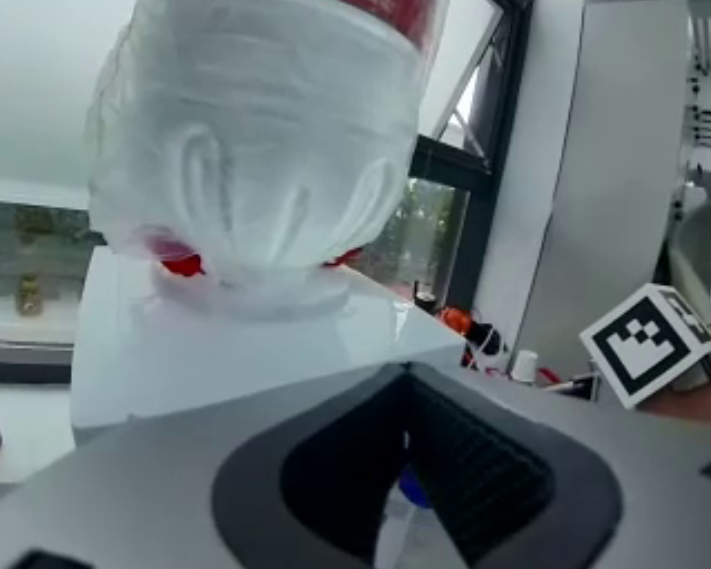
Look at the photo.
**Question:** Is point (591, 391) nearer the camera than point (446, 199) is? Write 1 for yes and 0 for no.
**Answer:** 1

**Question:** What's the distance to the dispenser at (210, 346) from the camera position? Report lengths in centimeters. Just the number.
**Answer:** 21.4

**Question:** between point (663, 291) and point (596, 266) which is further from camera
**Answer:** point (596, 266)

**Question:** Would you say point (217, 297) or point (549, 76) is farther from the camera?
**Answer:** point (549, 76)

